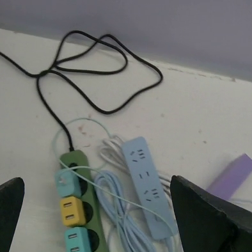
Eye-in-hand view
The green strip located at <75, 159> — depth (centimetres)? 44.6 cm
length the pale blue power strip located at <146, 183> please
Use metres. 0.171 m
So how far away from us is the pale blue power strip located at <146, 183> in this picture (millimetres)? 421 mm
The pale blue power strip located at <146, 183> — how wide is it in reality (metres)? 0.042 m
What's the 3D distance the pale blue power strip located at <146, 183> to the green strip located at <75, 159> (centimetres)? 13.1 cm
